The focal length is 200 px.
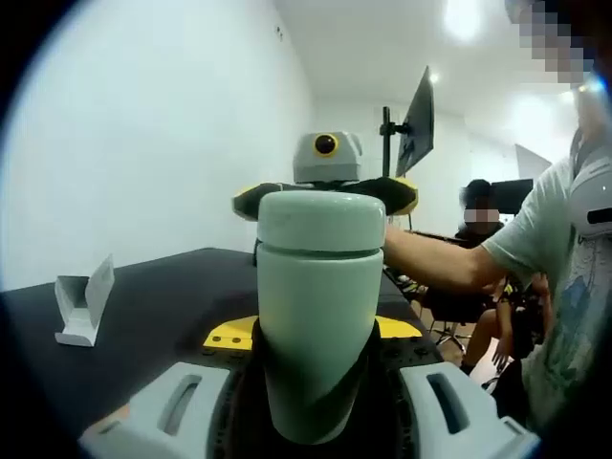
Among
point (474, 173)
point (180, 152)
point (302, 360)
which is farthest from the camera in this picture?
point (474, 173)

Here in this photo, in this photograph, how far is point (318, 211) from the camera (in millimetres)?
70

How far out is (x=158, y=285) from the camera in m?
0.32

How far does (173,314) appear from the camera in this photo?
9.26 inches

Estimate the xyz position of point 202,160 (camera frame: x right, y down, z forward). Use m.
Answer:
(-0.407, -0.264, 0.656)

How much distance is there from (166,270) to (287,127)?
138.9 cm

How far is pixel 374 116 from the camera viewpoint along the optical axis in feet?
6.78

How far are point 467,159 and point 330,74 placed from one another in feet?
6.44

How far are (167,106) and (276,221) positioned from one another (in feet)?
2.22

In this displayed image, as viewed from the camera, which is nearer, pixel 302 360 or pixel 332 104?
pixel 302 360

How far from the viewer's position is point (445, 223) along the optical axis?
81.30 inches

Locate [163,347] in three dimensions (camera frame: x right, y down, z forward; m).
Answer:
(-0.169, 0.136, 0.158)

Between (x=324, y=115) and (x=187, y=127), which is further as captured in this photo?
(x=324, y=115)

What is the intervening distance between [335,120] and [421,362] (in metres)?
2.54

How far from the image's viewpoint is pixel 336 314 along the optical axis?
74 millimetres

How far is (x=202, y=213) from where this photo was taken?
0.70 meters

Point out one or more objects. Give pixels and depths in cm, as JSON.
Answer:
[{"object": "black table", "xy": [163, 306], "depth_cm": 24.7}]

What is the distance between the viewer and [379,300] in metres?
0.39
